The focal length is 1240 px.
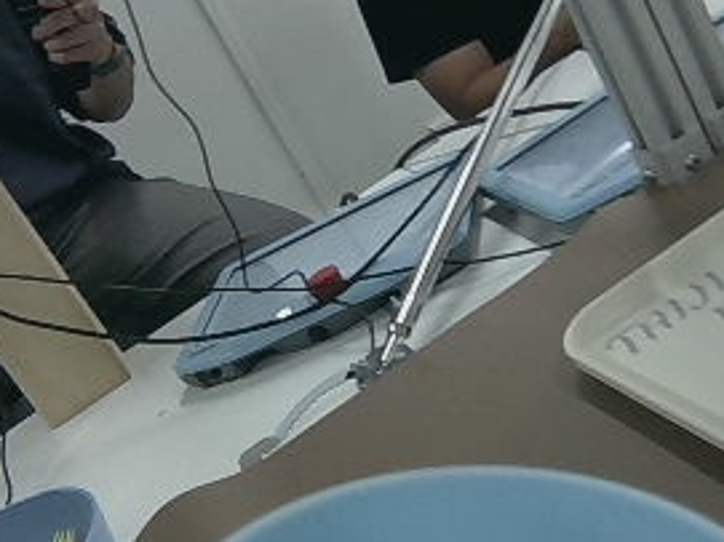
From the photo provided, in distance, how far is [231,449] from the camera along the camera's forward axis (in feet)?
3.143

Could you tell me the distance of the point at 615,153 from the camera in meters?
1.011

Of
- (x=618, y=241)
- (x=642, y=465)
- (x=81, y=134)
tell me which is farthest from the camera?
(x=81, y=134)

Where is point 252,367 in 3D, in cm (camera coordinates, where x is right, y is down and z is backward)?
(-9.5, 8.3, -108.0)

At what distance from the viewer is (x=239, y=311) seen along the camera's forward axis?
113.6 cm

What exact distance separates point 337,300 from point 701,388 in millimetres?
546

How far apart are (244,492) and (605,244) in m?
0.234

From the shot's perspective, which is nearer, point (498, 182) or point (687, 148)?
point (687, 148)

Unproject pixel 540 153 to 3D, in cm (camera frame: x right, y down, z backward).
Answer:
(16.0, -10.5, -110.5)

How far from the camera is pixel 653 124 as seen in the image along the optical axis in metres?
0.674

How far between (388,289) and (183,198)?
60.4 cm

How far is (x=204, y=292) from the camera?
1418mm

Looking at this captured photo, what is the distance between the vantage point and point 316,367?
1010 millimetres

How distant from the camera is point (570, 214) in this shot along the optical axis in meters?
0.949

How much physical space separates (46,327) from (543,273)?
58.9 centimetres

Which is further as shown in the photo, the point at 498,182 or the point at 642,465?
the point at 498,182

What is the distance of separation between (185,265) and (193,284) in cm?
4.0

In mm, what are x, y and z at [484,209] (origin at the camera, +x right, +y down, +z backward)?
(110, -55, -1105)

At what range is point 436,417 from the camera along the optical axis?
60.8cm

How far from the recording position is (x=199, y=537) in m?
0.614

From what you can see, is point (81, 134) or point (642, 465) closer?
point (642, 465)

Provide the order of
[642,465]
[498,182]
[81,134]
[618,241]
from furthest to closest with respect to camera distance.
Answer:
1. [81,134]
2. [498,182]
3. [618,241]
4. [642,465]

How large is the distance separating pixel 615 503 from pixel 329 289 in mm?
860
